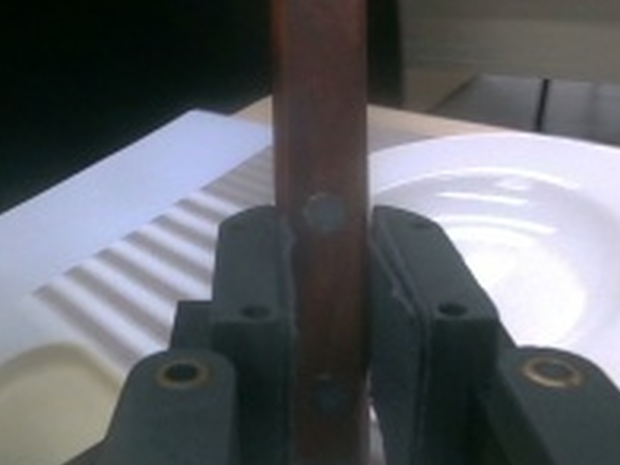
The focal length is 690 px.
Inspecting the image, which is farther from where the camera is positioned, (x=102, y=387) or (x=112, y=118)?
(x=112, y=118)

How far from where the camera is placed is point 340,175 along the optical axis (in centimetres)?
9.0

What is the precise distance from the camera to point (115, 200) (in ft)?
1.654

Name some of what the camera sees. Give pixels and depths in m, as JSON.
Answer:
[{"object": "dark wooden handle", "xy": [317, 80], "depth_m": 0.090}]

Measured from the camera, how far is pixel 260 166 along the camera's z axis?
50.2 centimetres

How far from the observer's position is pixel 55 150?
32.18 inches

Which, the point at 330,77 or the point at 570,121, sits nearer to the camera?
the point at 330,77

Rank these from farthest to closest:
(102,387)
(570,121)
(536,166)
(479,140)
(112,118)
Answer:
(570,121) > (112,118) > (479,140) > (536,166) > (102,387)

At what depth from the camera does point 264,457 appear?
0.074 m

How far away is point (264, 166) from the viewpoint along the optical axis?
19.69 inches

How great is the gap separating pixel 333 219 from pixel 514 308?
241 millimetres

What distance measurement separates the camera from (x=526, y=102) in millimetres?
1739

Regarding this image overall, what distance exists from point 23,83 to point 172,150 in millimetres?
319

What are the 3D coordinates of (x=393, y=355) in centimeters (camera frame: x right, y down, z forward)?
(0.9, 1.4, 8.0)

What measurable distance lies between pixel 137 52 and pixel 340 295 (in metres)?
0.844

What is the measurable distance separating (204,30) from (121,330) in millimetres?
659

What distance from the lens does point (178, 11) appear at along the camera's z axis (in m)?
0.896

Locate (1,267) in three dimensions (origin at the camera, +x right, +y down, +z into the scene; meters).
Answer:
(-0.210, 0.024, 0.453)
